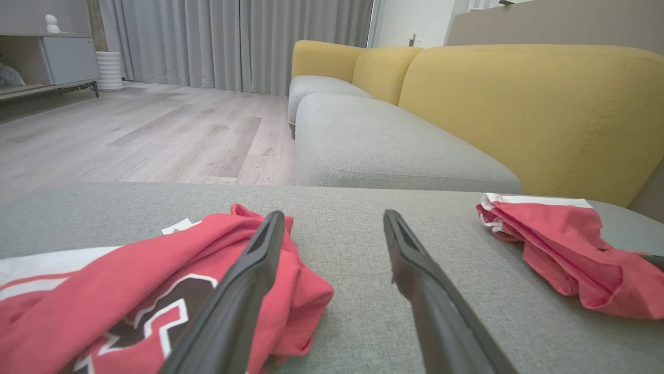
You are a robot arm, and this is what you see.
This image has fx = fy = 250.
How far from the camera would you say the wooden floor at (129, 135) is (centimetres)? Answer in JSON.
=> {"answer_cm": 143.1}
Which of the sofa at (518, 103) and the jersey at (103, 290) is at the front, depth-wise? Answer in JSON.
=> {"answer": "jersey"}
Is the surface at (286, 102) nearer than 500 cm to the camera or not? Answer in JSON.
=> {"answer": true}
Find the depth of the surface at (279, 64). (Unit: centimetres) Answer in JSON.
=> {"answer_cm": 312.0}
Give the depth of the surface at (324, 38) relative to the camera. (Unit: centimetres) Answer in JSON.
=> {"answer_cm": 305.6}
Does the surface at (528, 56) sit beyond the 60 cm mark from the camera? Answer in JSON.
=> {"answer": true}
